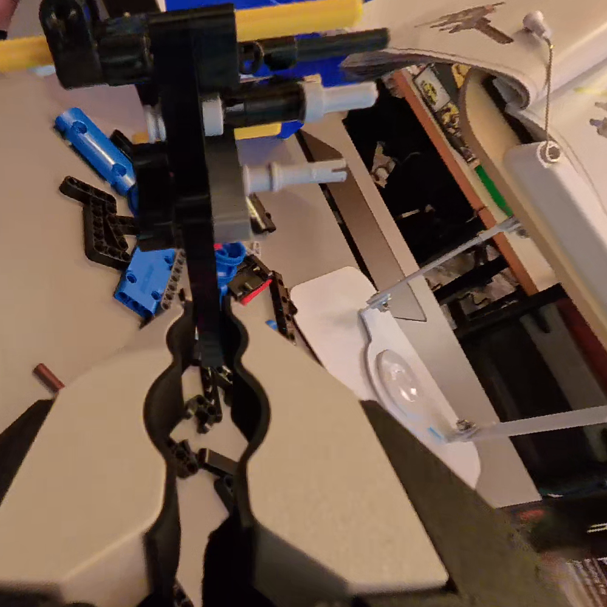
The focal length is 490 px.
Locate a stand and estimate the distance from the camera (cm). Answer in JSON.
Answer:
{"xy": [540, 213], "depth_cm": 33.1}

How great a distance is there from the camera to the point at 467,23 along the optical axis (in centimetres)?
37.4

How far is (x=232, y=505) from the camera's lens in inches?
8.94

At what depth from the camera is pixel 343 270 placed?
0.483 m

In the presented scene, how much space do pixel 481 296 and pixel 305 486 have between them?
11.191ft

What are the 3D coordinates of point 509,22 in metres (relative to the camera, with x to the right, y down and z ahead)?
(0.121, -0.173, 0.361)

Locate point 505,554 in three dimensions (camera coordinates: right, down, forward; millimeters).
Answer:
(27, 35, 71)

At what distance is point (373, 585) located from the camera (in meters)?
0.063

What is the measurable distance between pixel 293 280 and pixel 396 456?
32.5 centimetres

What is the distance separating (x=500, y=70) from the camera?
1.067ft

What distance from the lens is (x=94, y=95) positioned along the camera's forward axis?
1.075 ft

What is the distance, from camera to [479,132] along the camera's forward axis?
0.335m

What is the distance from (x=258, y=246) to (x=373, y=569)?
33.0 cm

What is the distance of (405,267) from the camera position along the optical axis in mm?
641
